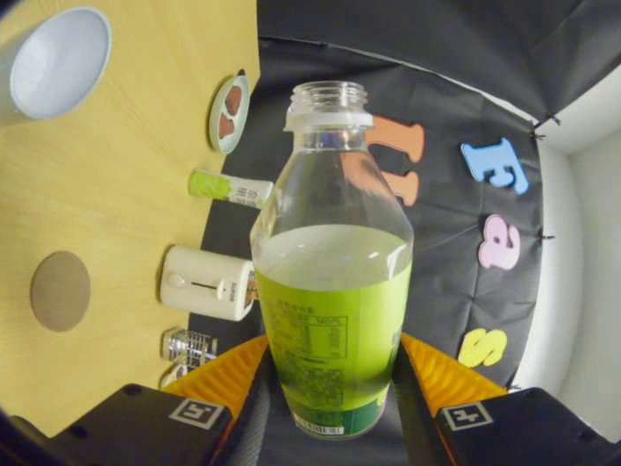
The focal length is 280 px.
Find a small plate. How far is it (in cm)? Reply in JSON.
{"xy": [231, 102], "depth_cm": 66.0}
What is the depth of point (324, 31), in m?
0.80
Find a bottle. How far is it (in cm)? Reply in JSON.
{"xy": [333, 232], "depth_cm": 9.1}
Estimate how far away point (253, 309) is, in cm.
73.9
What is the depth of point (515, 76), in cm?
87.0
